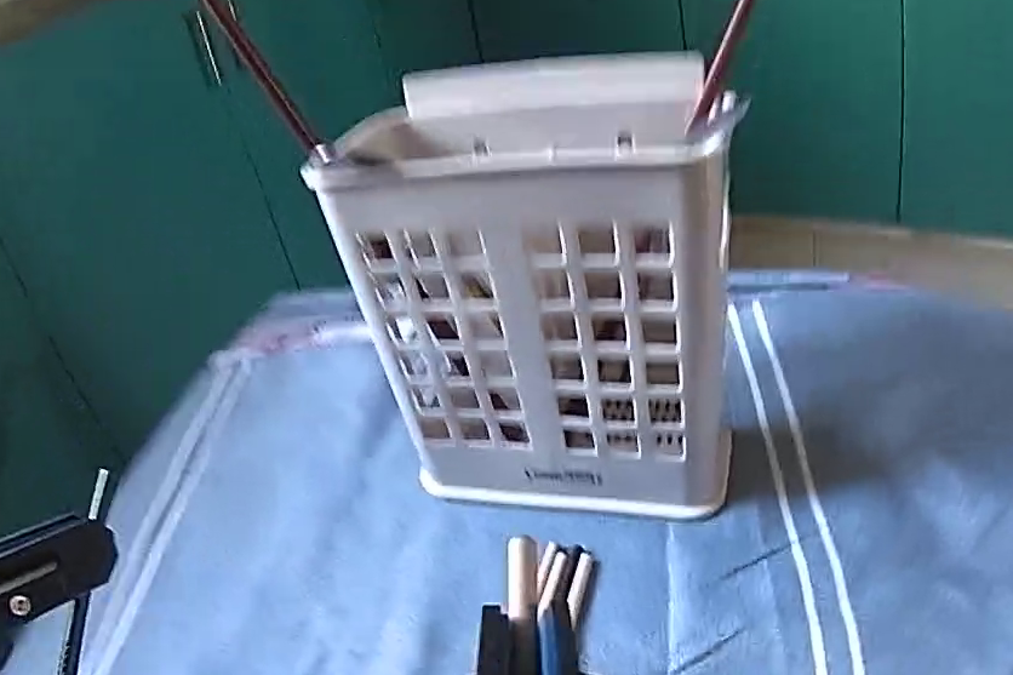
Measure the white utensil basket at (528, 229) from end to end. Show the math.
Actual size ~ 18.4 cm
Edge pixels: (509, 502), (525, 63)
Apparent size = sqrt((525 - 509)**2 + (502 - 63)**2) = 439 px
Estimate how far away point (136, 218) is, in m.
0.695
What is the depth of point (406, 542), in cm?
32.2
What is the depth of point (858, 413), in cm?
32.3
